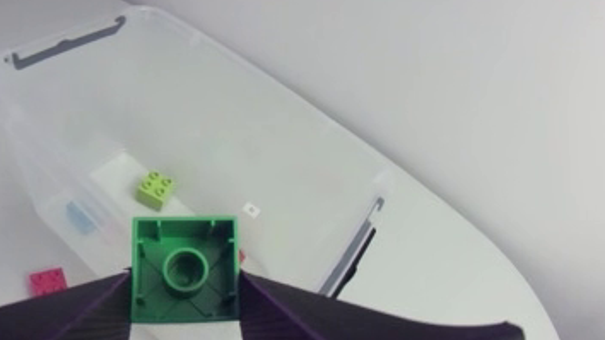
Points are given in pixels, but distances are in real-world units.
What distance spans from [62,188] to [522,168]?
2.057 feet

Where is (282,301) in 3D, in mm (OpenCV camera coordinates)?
(-3, 25, 73)

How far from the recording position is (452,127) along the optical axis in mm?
587

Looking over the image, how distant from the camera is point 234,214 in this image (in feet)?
1.257

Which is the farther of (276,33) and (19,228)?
(276,33)

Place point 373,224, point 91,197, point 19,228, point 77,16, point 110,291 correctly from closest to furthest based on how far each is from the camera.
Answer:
point 110,291
point 91,197
point 373,224
point 19,228
point 77,16

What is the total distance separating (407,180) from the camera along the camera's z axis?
0.629 meters

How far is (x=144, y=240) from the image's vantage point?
0.343 ft

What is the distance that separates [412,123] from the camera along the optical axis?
2.012ft

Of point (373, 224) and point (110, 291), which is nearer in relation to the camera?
point (110, 291)

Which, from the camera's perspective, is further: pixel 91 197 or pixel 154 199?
pixel 154 199

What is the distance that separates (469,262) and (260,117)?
0.429 metres

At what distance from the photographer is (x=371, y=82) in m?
0.605

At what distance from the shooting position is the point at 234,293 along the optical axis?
0.334ft

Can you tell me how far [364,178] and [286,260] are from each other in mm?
125

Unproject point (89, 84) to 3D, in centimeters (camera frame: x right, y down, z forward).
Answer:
(-19.3, -8.2, 31.5)

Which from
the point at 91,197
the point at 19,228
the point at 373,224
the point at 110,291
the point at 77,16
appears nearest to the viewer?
the point at 110,291

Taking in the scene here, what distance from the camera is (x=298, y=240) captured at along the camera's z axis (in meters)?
0.357

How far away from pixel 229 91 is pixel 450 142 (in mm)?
409

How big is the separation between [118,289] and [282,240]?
29.0cm

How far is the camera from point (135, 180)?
15.86 inches

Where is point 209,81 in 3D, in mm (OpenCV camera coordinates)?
(-81, -80, 334)

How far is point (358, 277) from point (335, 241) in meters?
0.167
